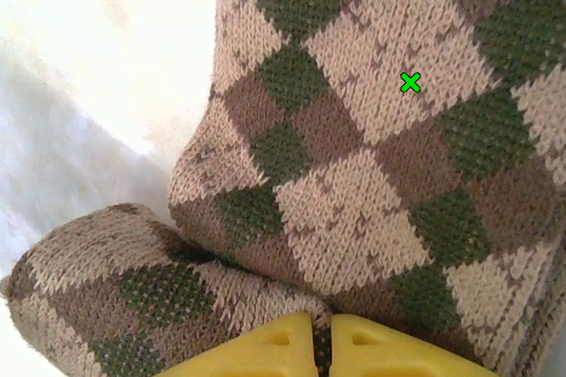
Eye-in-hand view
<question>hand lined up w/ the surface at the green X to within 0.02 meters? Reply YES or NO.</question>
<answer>NO</answer>
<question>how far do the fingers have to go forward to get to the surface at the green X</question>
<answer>The forward distance from the fingertips along the gripper's pointing direction to the surface at the green X is 0.007 meters.</answer>
